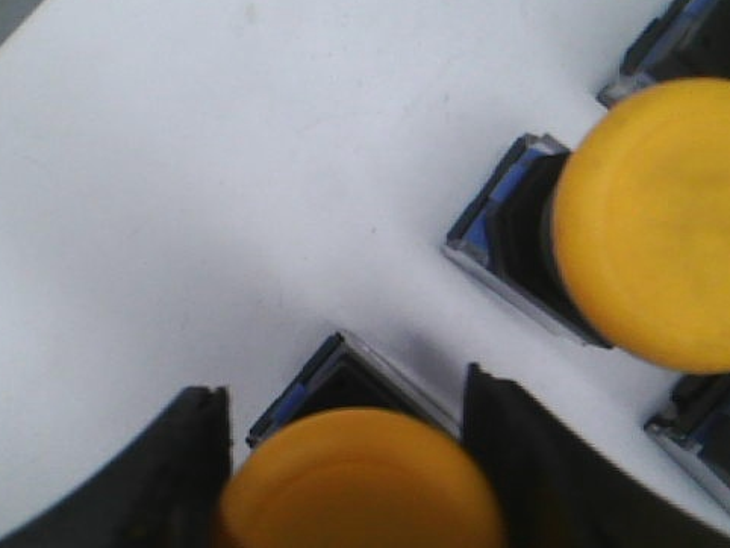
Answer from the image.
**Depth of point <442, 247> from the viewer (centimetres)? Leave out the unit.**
17.0

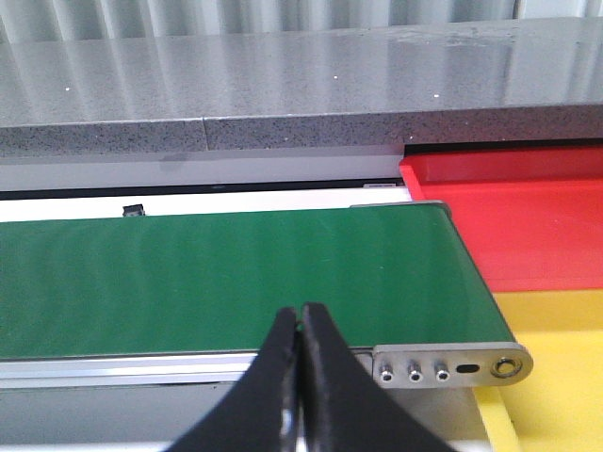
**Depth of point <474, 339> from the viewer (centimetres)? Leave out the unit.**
24.2

